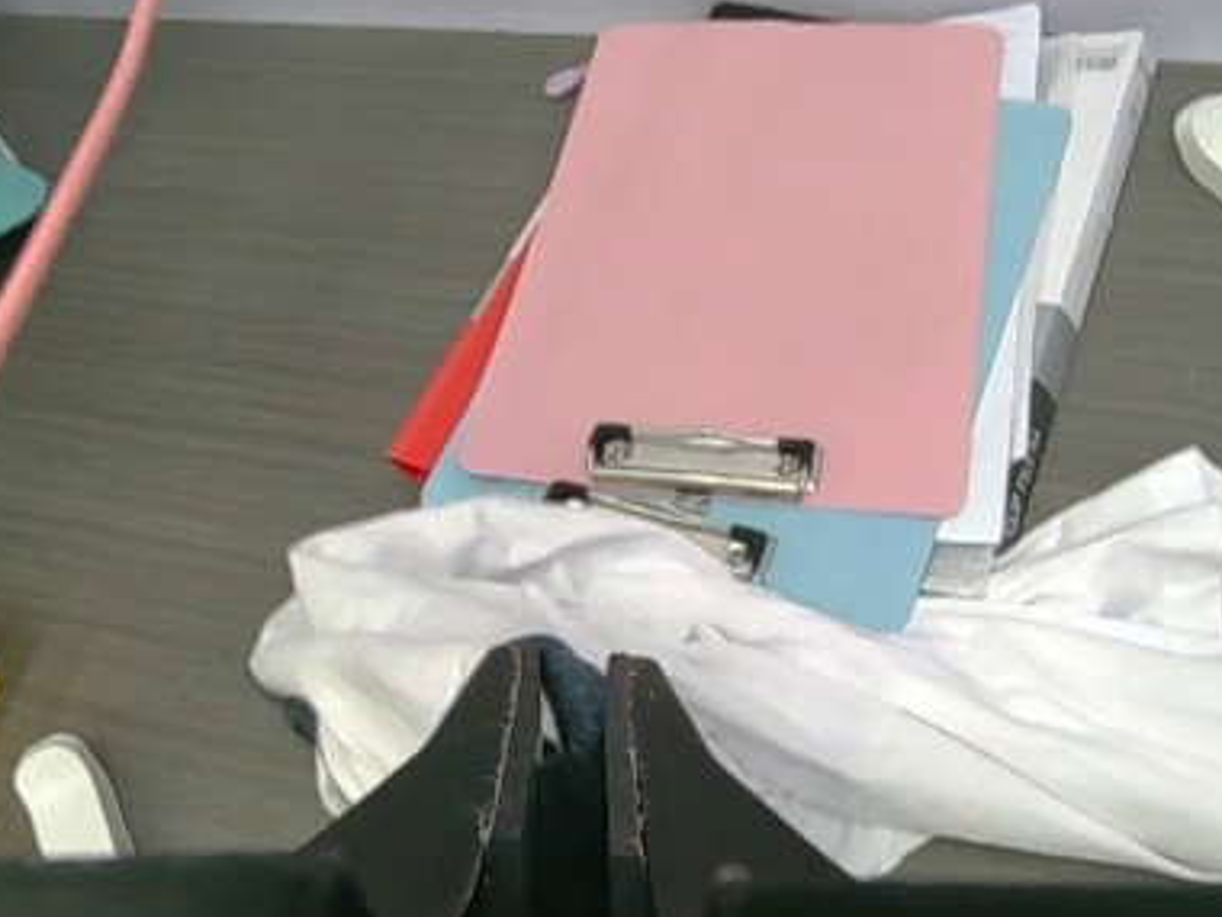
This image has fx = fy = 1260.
Q1. Keeping the white cloth seen at column 1082, row 712 where it is, which way must the pink clipboard seen at column 760, row 246 be moved to reach it, right or left?
a. left
b. right
A1. b. right

Q2. Can you tell me if the pink clipboard seen at column 760, row 246 is too wide for a gripper that opens to 38 cm?
a. Yes
b. No
A2. b. No

Q3. Is the pink clipboard seen at column 760, row 246 located up or down from the white cloth seen at column 1082, row 712, as seen in the picture?
a. down
b. up
A3. b. up

